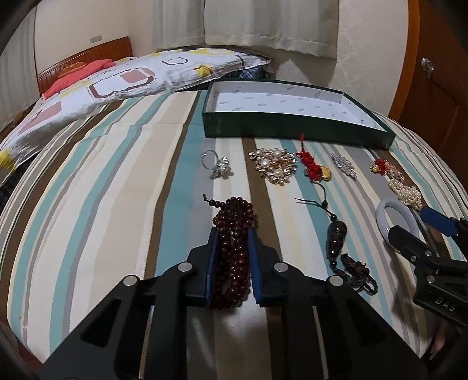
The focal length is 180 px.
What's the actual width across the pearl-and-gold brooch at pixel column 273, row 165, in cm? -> 4.5 cm
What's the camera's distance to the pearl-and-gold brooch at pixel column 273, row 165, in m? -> 0.178 m
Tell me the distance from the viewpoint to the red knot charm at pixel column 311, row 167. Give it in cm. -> 17.8 cm
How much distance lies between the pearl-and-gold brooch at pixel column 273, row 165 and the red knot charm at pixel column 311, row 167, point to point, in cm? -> 4.3 cm
